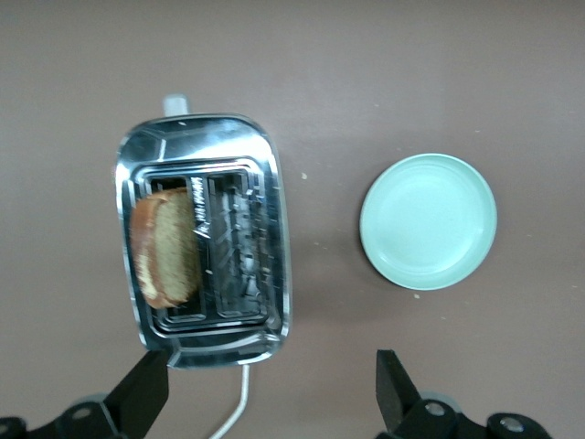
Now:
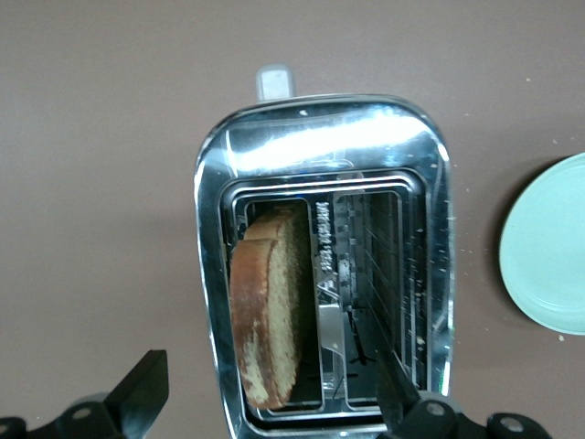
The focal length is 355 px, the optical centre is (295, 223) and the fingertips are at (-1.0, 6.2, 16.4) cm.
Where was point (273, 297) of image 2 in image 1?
[160, 232]
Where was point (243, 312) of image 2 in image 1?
[136, 236]
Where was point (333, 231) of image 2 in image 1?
[204, 197]
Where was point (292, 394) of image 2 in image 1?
[183, 307]
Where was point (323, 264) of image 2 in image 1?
[197, 217]
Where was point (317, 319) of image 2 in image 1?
[198, 255]
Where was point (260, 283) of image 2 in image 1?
[147, 219]
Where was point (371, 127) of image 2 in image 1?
[223, 133]
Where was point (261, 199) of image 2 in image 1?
[159, 177]
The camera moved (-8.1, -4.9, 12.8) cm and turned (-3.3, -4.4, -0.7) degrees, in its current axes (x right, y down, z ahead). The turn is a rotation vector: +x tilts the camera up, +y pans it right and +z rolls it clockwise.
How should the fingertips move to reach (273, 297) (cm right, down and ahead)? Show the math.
Match in image 1: (160, 232)
Lens distortion: small
Without the rotation = (160, 232) rotated by (3.3, 4.4, 0.7) degrees = (190, 210)
Shift in y = 210 − 297 = -87 px
Pixels from centre = 210 − 223 = -13 px
Depth = (focal length × move down − pixels from centre × move ahead) ÷ shift = (355 × (-4.9) − (-13) × 12.8) ÷ (-87) = (-1739.5 − (-166.4)) ÷ (-87) = -1573.1 ÷ (-87) = 18.1 cm
Right of the camera = (x − centre x) × depth ÷ focal length = (273 − 295) × 18.1 ÷ 355 = -1.1 cm
Down from the camera = (y − centre y) × depth ÷ focal length = (297 − 223) × 18.1 ÷ 355 = 3.8 cm
Offset = (right, down, depth) − fingertips = (-1.1, 3.8, 18.1) − (-1.0, 6.2, 16.4) = (-0.1, -2.4, 1.7) cm
Between the fingers? no
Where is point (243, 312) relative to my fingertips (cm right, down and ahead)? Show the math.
Match in image 1: (136, 236)
Lens distortion: small
Without the rotation = (136, 236) rotated by (3.3, 4.4, 0.7) degrees = (168, 214)
Shift in y = 214 − 312 = -98 px
Pixels from centre = 214 − 223 = -9 px
Depth = (focal length × move down − pixels from centre × move ahead) ÷ shift = (355 × (-4.9) − (-9) × 12.8) ÷ (-98) = (-1739.5 − (-115.2)) ÷ (-98) = -1624.3 ÷ (-98) = 16.6 cm
Right of the camera = (x − centre x) × depth ÷ focal length = (243 − 295) × 16.6 ÷ 355 = -2.4 cm
Down from the camera = (y − centre y) × depth ÷ focal length = (312 − 223) × 16.6 ÷ 355 = 4.2 cm
Offset = (right, down, depth) − fingertips = (-2.4, 4.2, 16.6) − (-1.0, 6.2, 16.4) = (-1.4, -2.0, 0.2) cm
Between the fingers? no
